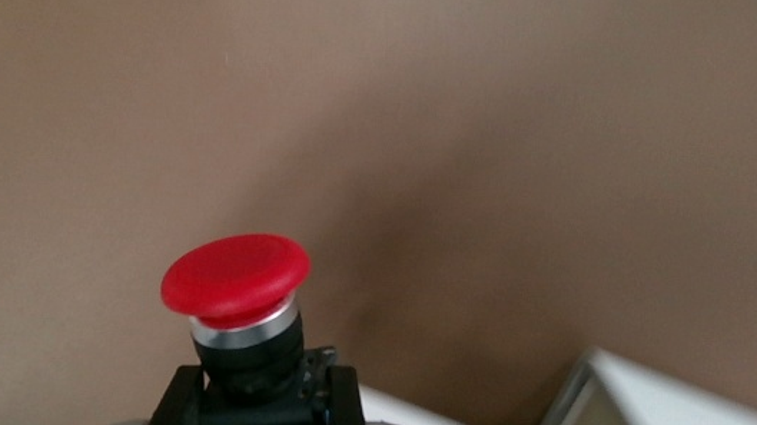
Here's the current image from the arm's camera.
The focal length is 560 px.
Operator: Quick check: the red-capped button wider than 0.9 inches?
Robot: yes
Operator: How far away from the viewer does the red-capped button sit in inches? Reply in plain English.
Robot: Close to 5.5 inches.
